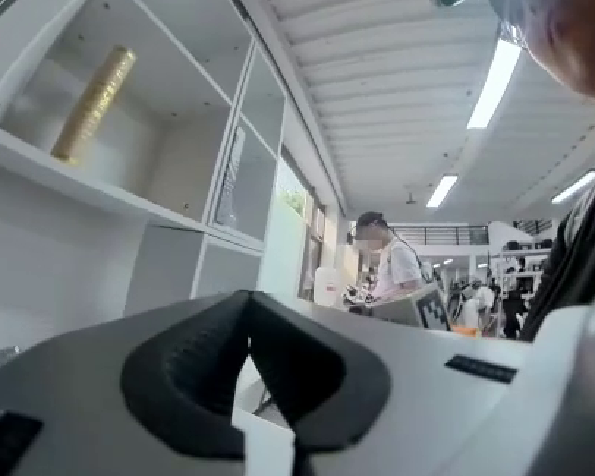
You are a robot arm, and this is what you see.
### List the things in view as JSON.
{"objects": ["black gripper", "white shelving unit", "gold tube", "ceiling lights", "people", "window", "railing"]}

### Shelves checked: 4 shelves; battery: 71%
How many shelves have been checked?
4 shelves

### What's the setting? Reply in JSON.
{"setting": "large indoor workspace"}

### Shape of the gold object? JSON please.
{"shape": "cylinder"}

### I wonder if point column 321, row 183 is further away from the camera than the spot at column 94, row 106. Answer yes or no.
yes

